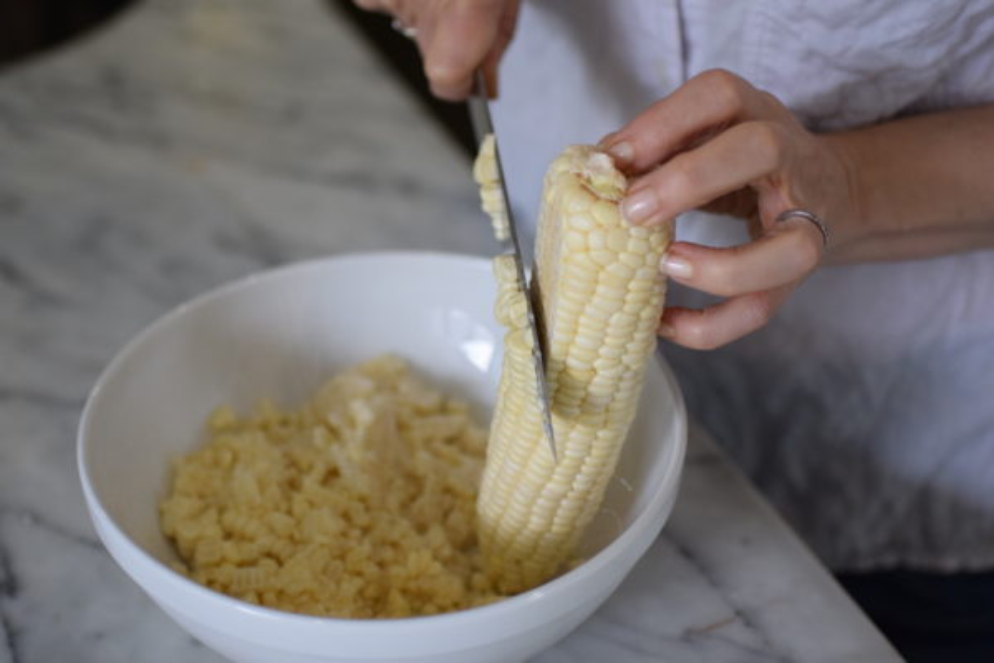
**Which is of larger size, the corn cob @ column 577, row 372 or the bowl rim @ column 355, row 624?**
bowl rim

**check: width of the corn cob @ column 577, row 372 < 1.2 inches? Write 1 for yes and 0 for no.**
0

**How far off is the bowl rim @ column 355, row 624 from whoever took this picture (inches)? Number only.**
21.8

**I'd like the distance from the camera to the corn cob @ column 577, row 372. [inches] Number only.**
23.8

